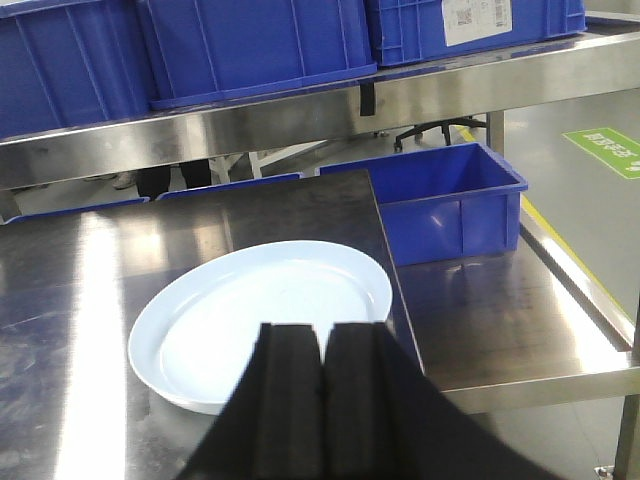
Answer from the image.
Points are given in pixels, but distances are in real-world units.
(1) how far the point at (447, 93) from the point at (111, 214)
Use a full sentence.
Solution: The 3D distance between the point at (447, 93) and the point at (111, 214) comes to 43.3 centimetres.
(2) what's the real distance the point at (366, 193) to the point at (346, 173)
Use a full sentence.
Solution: The point at (366, 193) and the point at (346, 173) sit about 7.2 centimetres from each other.
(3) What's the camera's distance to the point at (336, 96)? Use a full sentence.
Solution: The range from the camera to the point at (336, 96) is 58.9 centimetres.
